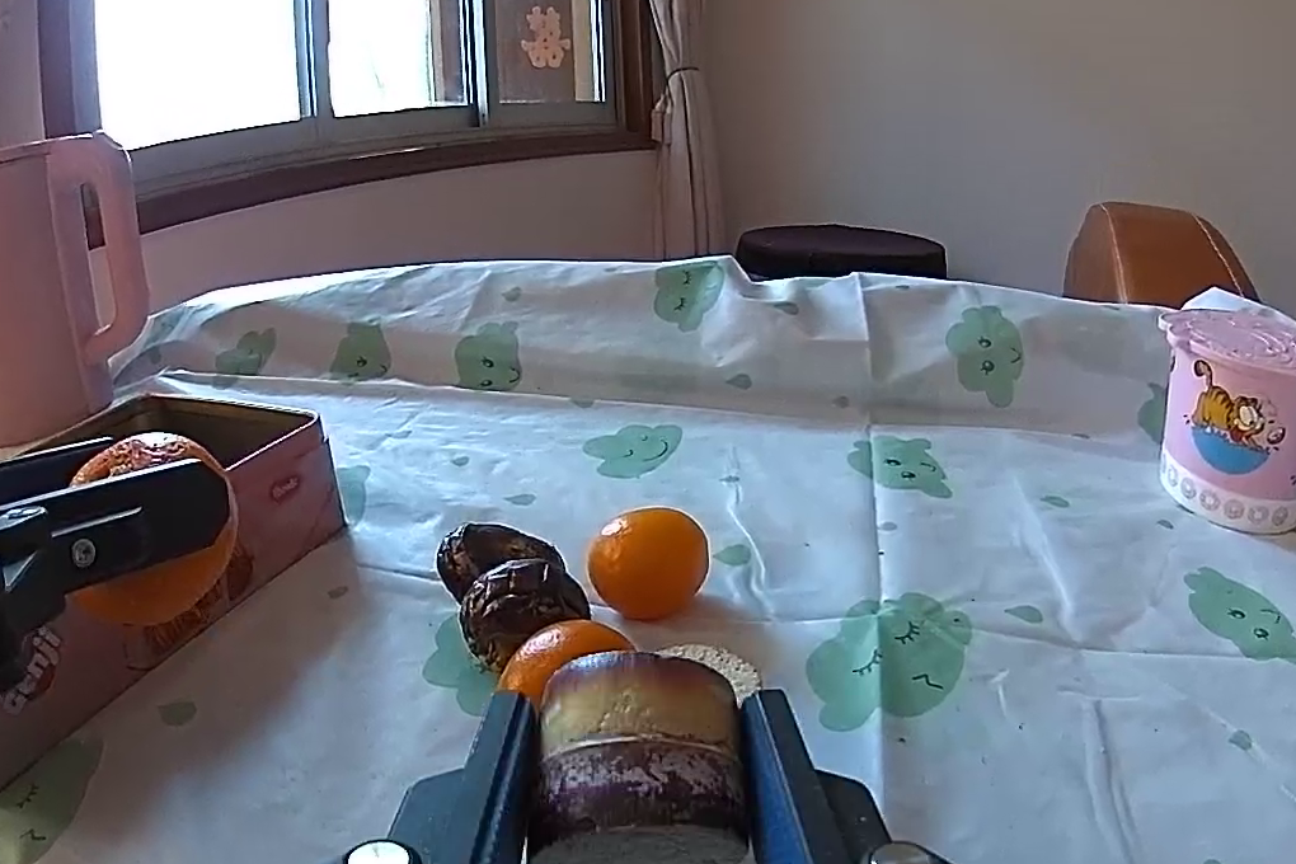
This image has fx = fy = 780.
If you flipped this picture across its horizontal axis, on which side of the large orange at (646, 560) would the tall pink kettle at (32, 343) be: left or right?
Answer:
Left
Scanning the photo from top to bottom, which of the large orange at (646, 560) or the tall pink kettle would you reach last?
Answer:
The large orange
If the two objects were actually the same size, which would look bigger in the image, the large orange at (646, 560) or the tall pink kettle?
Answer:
The large orange
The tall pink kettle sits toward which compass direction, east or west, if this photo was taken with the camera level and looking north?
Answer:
West
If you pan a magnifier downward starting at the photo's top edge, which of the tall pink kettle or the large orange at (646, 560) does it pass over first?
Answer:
The tall pink kettle
